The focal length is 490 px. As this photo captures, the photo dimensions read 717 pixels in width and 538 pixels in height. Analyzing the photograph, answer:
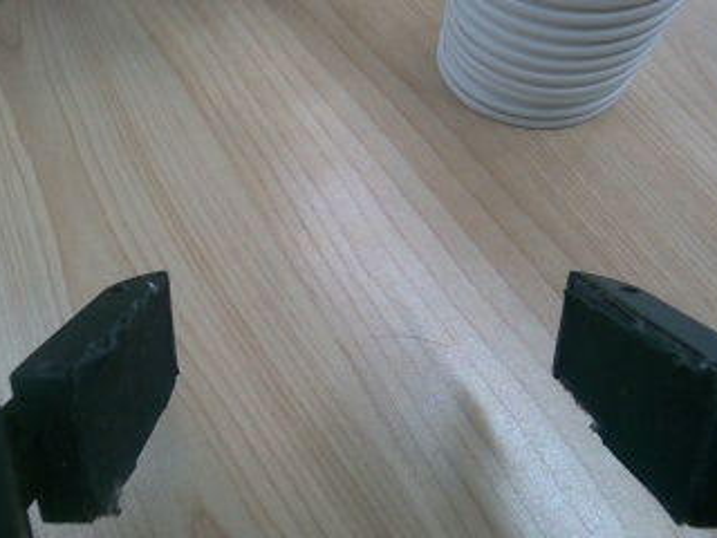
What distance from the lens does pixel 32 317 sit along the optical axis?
14.9cm

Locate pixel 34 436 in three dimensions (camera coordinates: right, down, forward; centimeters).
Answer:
(-4.3, 2.2, 6.1)

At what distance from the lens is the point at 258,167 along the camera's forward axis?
0.571 ft

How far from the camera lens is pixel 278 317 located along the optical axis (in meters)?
0.149

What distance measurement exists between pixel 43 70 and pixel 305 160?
5.02 inches

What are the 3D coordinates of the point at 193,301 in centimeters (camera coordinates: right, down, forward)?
(-5.2, 1.0, 15.1)

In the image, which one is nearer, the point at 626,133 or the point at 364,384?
the point at 364,384

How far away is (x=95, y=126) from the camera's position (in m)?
0.184

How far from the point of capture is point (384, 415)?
0.136m

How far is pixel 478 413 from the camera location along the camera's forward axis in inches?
5.37

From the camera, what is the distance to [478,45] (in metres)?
0.164

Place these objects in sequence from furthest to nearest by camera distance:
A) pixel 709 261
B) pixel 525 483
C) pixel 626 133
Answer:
pixel 626 133 > pixel 709 261 > pixel 525 483

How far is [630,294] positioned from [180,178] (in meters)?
0.145

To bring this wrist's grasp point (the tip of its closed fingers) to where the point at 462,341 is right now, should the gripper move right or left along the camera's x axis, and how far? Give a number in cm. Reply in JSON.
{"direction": "right", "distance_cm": 3.0}

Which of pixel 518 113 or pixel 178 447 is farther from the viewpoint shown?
pixel 518 113

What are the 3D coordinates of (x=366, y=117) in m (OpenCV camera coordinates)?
(0.003, -0.057, 0.184)

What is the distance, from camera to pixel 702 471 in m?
0.069

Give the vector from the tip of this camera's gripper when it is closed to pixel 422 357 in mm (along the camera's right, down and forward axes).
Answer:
(18, 19, 31)

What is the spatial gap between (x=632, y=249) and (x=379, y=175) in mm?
84

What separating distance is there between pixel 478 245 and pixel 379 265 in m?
0.032

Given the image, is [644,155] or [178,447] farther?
[644,155]

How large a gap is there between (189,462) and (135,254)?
0.232 ft

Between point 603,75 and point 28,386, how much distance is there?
176 mm

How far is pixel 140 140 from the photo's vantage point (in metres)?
0.181

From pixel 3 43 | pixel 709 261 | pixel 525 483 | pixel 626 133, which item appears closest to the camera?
pixel 525 483

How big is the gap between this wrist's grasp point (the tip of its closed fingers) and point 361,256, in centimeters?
4.6

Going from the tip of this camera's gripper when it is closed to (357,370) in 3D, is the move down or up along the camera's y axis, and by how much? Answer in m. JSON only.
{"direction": "down", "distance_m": 0.023}
